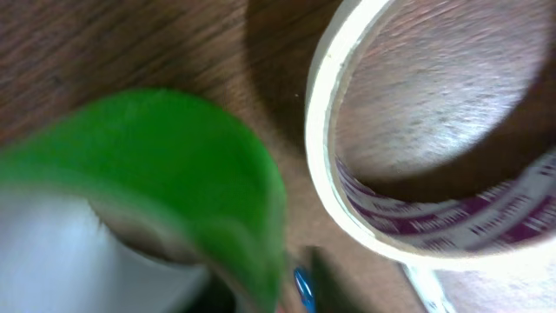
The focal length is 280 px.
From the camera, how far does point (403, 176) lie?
99 millimetres

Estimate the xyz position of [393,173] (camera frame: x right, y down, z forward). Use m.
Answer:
(0.041, 0.006, 0.099)

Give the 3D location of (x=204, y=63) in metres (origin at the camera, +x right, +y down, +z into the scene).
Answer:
(-0.021, -0.028, 0.085)

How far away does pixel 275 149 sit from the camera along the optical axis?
9.8 cm

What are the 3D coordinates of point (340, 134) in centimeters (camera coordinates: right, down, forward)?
(2.1, -0.7, 9.4)

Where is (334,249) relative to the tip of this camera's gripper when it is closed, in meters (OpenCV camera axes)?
(0.025, 0.005, 0.024)

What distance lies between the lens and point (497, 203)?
0.302ft

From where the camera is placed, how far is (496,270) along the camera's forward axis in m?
0.118

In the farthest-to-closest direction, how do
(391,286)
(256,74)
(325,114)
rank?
1. (391,286)
2. (256,74)
3. (325,114)

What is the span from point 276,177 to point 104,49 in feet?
0.223

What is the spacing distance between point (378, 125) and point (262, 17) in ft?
0.159

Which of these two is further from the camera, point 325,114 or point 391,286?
point 391,286

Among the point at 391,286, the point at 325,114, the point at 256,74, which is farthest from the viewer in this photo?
the point at 391,286

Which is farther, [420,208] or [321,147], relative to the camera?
[420,208]

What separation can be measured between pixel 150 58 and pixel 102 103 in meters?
0.023

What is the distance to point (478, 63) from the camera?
0.262 ft

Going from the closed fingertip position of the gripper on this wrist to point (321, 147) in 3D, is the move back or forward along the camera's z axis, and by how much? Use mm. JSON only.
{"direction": "back", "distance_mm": 27}

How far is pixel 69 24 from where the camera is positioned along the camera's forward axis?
0.273 feet

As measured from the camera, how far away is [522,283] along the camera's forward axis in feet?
0.395

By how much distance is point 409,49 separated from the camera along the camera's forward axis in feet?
0.261

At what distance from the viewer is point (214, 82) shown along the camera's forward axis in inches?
3.46

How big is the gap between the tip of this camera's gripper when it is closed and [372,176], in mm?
44

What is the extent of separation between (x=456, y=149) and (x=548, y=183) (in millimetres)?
27

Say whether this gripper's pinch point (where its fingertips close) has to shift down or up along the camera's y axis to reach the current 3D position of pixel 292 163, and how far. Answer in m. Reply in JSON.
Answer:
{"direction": "up", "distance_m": 0.032}

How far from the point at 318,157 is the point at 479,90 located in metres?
0.056

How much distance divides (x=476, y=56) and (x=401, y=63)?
20 millimetres
